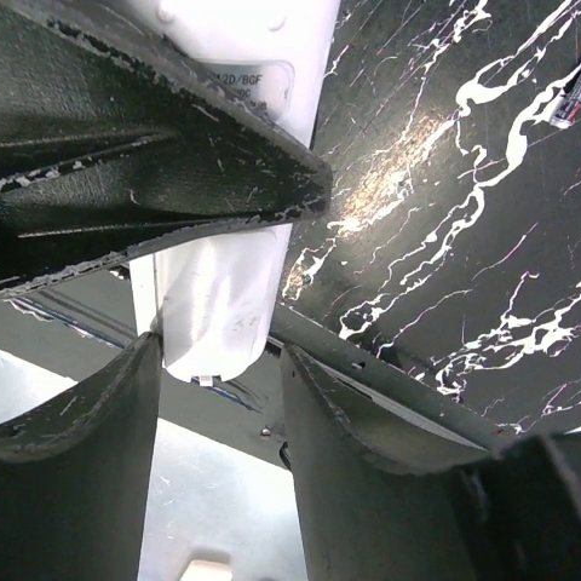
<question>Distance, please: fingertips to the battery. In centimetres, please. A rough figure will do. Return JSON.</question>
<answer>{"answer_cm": 26}</answer>
